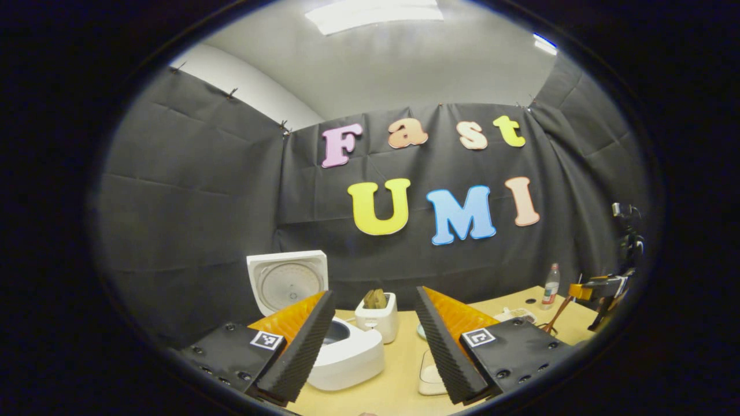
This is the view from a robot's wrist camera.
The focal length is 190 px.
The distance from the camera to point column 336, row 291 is 97 centimeters.
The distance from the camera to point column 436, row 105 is 103 centimeters.
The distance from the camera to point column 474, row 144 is 91 centimeters.
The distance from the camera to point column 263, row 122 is 109 centimeters.
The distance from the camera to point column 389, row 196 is 99 centimeters.
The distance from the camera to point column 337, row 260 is 100 centimeters.
